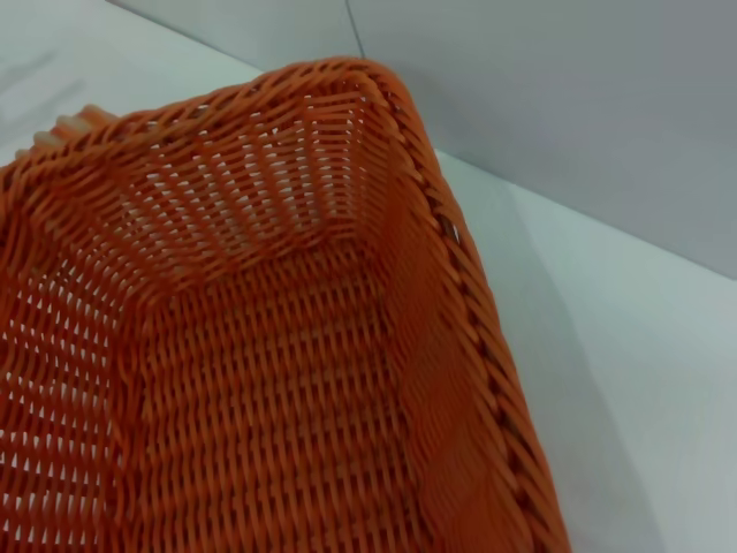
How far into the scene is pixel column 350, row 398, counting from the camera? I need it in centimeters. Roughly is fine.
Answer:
32 cm
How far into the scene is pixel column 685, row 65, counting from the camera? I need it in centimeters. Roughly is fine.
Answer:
25 cm
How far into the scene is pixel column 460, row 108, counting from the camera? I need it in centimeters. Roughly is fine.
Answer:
36 cm
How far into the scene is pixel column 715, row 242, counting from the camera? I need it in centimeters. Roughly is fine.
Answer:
30 cm
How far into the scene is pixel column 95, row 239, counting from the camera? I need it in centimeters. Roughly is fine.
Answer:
34 cm
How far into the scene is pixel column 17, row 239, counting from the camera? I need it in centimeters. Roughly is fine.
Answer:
31 cm
